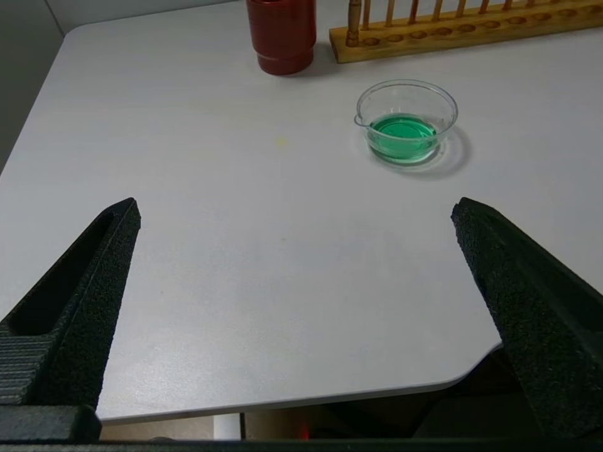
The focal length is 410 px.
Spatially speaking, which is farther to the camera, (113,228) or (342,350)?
(342,350)

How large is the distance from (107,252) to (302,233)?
24.4 centimetres

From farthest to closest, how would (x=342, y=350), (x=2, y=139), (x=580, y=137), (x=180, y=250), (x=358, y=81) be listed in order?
(x=2, y=139)
(x=358, y=81)
(x=580, y=137)
(x=180, y=250)
(x=342, y=350)

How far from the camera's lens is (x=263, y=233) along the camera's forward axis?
0.33 metres

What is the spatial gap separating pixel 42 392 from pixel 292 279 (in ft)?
0.81

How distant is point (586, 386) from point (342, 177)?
30.2cm

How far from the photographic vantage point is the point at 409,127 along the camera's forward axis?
0.40 metres

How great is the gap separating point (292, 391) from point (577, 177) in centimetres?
29.0

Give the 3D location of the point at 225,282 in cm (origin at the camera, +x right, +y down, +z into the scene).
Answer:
(-5.9, 4.4, 31.0)

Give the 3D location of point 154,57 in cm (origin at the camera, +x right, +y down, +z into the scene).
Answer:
(-19.9, -22.9, 53.0)

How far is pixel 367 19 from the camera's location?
1.671 feet

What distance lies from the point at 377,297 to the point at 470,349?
0.220 ft

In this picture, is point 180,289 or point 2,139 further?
point 2,139

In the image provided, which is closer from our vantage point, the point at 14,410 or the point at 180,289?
the point at 14,410

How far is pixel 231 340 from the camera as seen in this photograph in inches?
11.11

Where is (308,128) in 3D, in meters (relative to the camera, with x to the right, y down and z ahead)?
(0.006, -0.100, 0.417)

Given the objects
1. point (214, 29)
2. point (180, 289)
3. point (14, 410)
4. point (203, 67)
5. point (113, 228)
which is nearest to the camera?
point (14, 410)

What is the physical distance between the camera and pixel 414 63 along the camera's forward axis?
492 mm

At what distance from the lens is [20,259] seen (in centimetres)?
33.9

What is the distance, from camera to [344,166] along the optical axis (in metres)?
0.38

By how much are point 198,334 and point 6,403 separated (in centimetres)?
23.3

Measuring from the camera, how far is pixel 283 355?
275mm

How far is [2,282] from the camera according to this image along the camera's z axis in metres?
0.33
